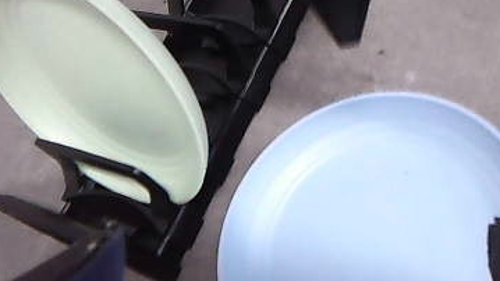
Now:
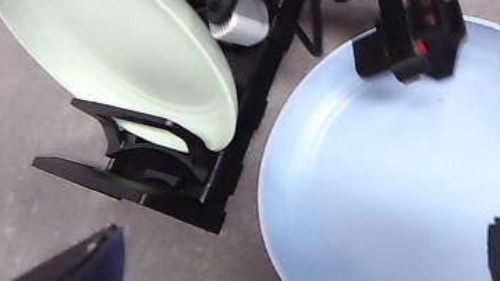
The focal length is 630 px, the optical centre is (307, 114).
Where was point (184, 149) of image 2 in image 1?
[145, 199]
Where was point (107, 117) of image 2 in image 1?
[70, 160]
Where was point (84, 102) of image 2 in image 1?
[48, 143]
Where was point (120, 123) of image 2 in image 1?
[82, 167]
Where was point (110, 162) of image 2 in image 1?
[66, 206]
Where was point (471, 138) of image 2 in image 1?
[432, 213]
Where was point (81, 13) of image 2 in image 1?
[61, 54]
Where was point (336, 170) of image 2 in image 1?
[298, 233]
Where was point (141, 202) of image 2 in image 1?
hidden
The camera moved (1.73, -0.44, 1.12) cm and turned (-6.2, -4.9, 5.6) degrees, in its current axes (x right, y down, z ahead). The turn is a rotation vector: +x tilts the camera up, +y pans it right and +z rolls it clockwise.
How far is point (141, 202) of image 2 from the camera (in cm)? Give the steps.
In image 1: hidden, so can't triangulate
Depth ≈ 39.2 cm
